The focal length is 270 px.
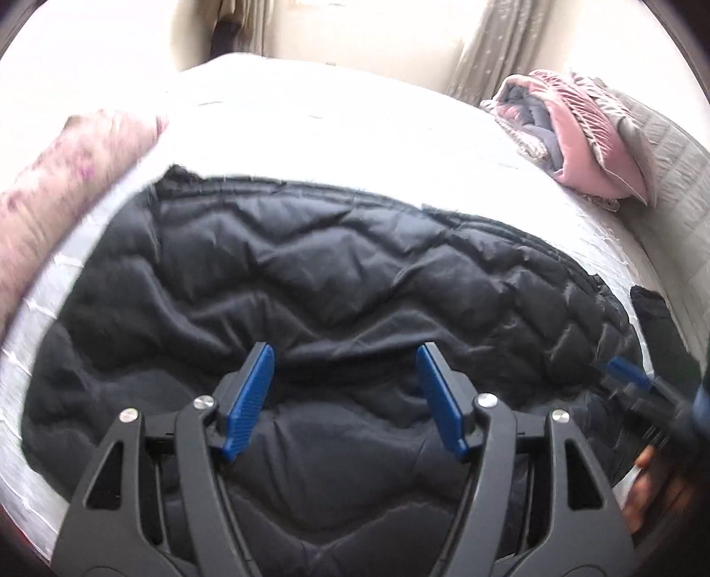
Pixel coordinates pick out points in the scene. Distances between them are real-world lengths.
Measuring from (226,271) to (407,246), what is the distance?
13.4 cm

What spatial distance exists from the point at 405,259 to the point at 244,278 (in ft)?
0.38

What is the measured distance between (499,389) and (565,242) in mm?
442

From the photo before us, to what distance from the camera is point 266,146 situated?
14.93 inches

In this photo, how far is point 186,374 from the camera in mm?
140

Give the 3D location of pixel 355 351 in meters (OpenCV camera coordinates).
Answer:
(0.006, 0.040, 0.159)

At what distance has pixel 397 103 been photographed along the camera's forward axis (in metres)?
0.71

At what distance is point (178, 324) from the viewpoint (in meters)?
0.15

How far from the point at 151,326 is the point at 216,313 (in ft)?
0.15

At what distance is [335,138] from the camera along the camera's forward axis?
0.44 m

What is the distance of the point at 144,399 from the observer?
120 millimetres

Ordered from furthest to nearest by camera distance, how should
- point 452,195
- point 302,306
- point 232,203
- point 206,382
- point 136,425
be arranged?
1. point 452,195
2. point 232,203
3. point 302,306
4. point 206,382
5. point 136,425

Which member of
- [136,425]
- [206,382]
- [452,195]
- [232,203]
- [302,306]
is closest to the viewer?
[136,425]

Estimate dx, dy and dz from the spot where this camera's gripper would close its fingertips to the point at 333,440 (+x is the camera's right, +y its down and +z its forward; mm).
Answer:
(-6, 50, 1)

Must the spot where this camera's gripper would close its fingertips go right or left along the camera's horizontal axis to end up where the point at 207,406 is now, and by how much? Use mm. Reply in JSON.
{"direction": "left", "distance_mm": 40}

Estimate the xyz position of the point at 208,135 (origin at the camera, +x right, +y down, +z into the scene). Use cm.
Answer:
(-23.4, -25.5, 38.2)

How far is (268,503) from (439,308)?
166 millimetres

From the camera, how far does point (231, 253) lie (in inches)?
6.91

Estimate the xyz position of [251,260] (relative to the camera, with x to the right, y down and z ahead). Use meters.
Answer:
(-0.062, -0.015, 0.176)

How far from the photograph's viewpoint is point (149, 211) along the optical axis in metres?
0.18

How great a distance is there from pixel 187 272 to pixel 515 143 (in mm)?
1197

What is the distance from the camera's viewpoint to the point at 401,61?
63.89 inches

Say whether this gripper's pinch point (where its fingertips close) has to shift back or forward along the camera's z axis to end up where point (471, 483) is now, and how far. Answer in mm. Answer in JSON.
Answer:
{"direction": "back", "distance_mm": 86}

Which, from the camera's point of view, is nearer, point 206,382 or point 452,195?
point 206,382

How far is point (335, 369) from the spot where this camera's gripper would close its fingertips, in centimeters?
2.9

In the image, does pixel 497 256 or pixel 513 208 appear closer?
pixel 497 256

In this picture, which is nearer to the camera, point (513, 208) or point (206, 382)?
point (206, 382)
